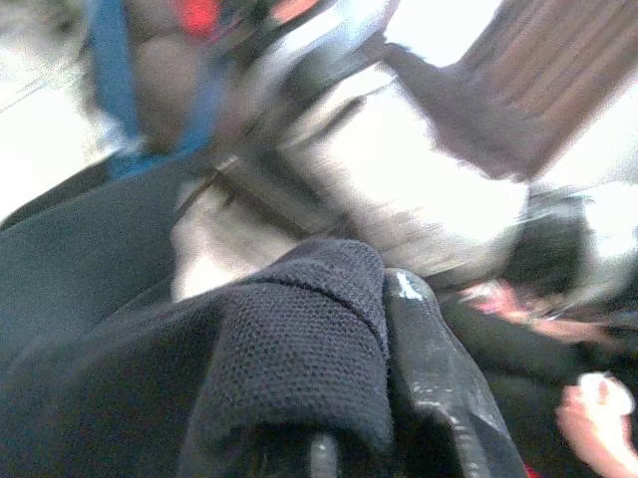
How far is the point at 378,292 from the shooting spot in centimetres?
6.9

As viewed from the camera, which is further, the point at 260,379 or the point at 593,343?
the point at 593,343

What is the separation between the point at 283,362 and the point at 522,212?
204 mm

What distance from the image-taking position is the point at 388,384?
60 mm

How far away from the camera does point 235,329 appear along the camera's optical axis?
59 mm

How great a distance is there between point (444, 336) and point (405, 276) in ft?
0.053

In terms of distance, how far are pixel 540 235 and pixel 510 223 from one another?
0.018 metres

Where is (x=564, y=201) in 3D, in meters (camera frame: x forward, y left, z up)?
(0.223, -0.135, 0.020)

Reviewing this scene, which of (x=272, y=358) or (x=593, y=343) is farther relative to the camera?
(x=593, y=343)

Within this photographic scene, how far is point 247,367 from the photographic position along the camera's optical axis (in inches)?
2.20

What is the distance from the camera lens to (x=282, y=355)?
2.17 inches

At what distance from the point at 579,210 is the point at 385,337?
206 mm

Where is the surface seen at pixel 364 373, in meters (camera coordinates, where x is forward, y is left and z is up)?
(0.056, -0.006, -0.019)

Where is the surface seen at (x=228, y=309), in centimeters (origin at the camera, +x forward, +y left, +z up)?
(6.2, 1.4, -1.1)

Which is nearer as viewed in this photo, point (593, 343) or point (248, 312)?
point (248, 312)

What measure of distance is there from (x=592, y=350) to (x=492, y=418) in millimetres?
1101

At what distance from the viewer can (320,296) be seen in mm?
60

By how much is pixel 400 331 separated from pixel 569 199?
0.676 feet

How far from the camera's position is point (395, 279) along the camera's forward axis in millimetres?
79

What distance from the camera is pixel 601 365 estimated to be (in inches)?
36.10

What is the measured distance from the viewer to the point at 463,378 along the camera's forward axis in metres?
0.062
